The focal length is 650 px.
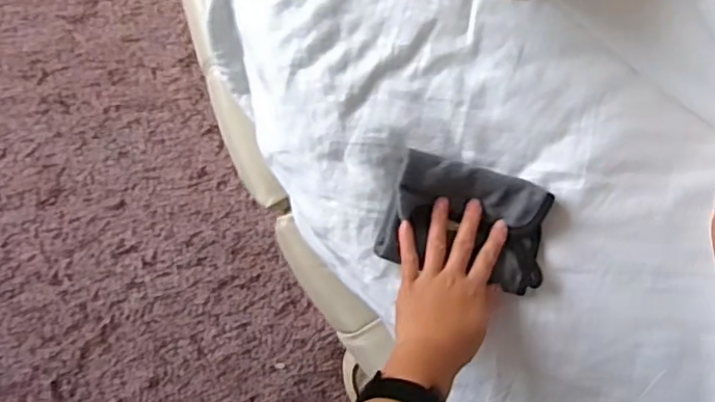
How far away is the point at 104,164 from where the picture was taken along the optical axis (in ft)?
3.619

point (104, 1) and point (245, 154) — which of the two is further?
point (104, 1)

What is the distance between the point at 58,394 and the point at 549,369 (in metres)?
0.815

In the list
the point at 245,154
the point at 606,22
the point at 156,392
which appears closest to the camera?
the point at 606,22

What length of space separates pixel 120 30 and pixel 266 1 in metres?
0.592

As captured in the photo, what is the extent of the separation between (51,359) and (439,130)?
793 mm

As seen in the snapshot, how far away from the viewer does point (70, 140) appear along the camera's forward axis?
1.106 meters

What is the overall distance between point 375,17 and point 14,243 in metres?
0.771

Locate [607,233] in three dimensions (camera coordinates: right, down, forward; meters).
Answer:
(0.238, 0.031, 0.583)

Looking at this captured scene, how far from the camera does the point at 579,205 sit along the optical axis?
582mm

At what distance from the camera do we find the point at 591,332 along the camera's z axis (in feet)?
1.907

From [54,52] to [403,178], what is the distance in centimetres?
75.3

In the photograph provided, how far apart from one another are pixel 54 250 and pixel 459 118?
0.768 metres

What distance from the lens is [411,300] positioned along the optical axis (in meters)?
0.559

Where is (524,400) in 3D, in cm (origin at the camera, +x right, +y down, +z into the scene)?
(16.2, 19.2, 59.5)

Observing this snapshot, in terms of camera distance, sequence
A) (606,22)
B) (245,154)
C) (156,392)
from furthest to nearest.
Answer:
1. (156,392)
2. (245,154)
3. (606,22)

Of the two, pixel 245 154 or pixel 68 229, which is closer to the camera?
pixel 245 154

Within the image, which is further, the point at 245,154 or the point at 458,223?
the point at 245,154

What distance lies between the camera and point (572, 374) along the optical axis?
581 mm

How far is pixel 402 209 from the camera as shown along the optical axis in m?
0.580

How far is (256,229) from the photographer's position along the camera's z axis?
3.580ft

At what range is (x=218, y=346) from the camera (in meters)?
1.096

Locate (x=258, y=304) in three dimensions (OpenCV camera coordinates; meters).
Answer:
(-0.153, 0.173, 1.096)
